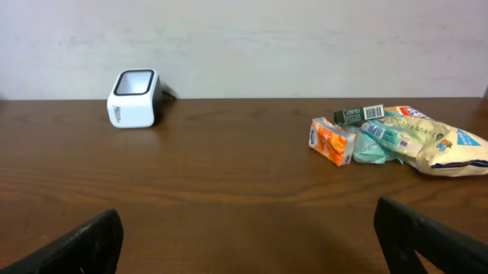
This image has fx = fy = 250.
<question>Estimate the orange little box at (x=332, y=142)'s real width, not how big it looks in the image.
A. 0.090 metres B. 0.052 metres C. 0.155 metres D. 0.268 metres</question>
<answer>B</answer>
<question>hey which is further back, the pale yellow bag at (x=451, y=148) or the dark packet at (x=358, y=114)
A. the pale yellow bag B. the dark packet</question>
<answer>B</answer>
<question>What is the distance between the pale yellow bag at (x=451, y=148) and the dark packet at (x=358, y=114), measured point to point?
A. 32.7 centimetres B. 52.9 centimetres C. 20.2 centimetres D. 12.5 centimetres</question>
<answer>D</answer>
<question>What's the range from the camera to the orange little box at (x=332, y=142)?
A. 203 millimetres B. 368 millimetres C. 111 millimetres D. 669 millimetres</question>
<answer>B</answer>
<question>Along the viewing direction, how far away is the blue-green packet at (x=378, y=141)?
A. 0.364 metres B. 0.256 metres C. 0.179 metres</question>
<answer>A</answer>
